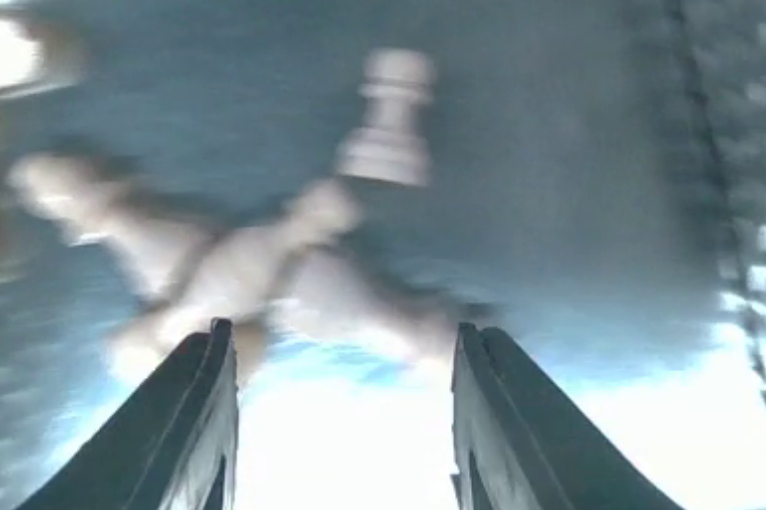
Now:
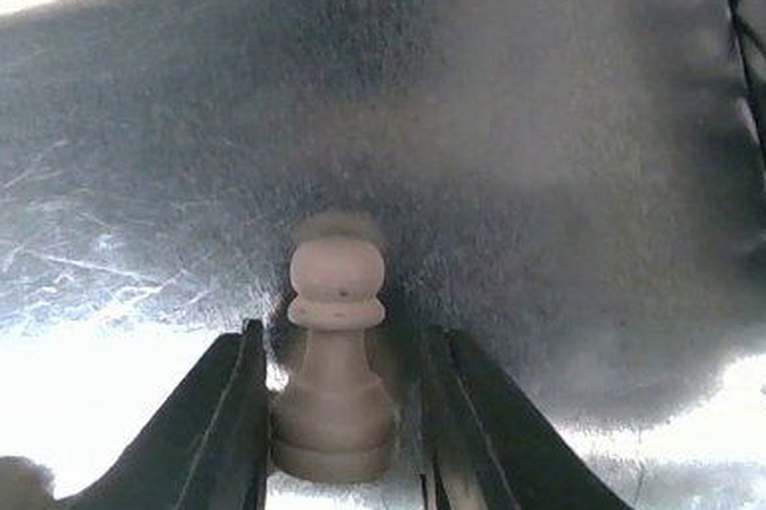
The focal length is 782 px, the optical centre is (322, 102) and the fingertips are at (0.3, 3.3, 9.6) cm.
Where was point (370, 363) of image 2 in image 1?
[415, 128]
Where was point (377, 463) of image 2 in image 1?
[417, 181]
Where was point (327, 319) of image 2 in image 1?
[386, 91]
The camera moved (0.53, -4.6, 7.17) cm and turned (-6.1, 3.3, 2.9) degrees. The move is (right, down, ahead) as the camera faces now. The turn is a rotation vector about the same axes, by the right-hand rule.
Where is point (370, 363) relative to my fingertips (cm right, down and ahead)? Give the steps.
In image 1: (415, 128)
Lens distortion: small
Without the rotation = (415, 128) rotated by (6.1, -3.3, -2.9) degrees = (369, 41)
Disparity in y = 41 - 363 = -322 px
Pixels from centre = 41 - 102 = -61 px
Depth = (focal length · move down - pixels from centre · move ahead) / disparity = (782 · (-4.6) - (-61) · 7.17) / (-322) = (-3597.2 - (-437.37)) / (-322) = -3159.83 / (-322) = 9.8 cm
Right of the camera = (x - centre x) · depth / focal length = (370 - 322) · 9.8 / 782 = 0.6 cm
Down from the camera = (y - centre y) · depth / focal length = (363 - 102) · 9.8 / 782 = 3.3 cm
Offset = (right, down, depth) - fingertips = (0.6, 3.3, 9.8) - (0.3, 3.3, 9.6) = (0.3, 0.0, 0.2) cm
Between the fingers? yes
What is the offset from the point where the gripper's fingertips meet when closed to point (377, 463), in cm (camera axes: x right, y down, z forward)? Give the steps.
In image 1: (417, 181)
Lens distortion: small
Without the rotation = (417, 181) rotated by (6.1, -3.3, -2.9) degrees = (373, 94)
Disparity in y = 94 - 463 = -369 px
Pixels from centre = 94 - 102 = -8 px
Depth = (focal length · move down - pixels from centre · move ahead) / disparity = (782 · (-4.6) - (-8) · 7.17) / (-369) = (-3597.2 - (-57.36)) / (-369) = -3539.84 / (-369) = 9.6 cm
Right of the camera = (x - centre x) · depth / focal length = (377 - 322) · 9.6 / 782 = 0.7 cm
Down from the camera = (y - centre y) · depth / focal length = (463 - 102) · 9.6 / 782 = 4.4 cm
Offset = (right, down, depth) - fingertips = (0.7, 4.4, 9.6) - (0.3, 3.3, 9.6) = (0.4, 1.1, 0.0) cm
Between the fingers? maybe
